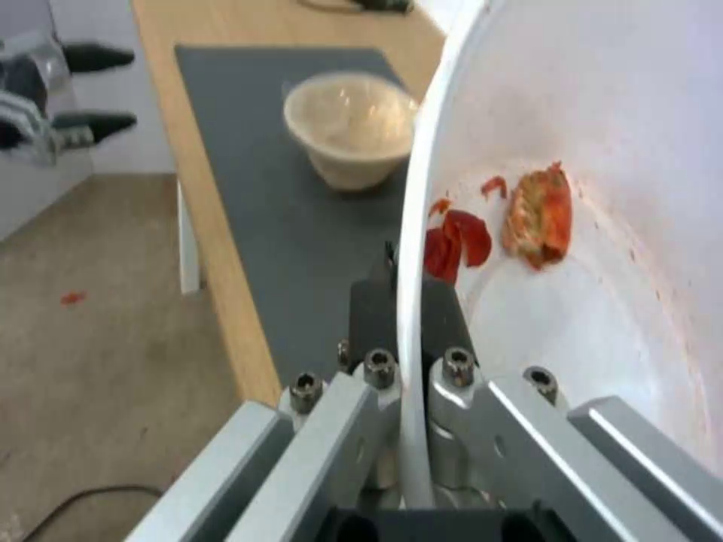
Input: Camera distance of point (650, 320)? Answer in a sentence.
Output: In camera coordinates, point (650, 320) has a depth of 0.196 m.
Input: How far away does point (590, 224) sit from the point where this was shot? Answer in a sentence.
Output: Point (590, 224) lies at roughly 0.200 m from the camera.
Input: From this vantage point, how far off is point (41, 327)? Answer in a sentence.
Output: Point (41, 327) lies at roughly 1.148 m from the camera.
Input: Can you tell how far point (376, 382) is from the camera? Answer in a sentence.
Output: Point (376, 382) lies at roughly 0.096 m from the camera.
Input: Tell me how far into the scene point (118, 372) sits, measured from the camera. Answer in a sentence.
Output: The photo places point (118, 372) at a depth of 1.138 m.
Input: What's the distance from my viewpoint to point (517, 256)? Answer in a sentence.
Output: Point (517, 256) has a depth from the camera of 0.190 m.
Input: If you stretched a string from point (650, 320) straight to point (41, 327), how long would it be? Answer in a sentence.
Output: The distance of point (650, 320) from point (41, 327) is about 1.514 m.
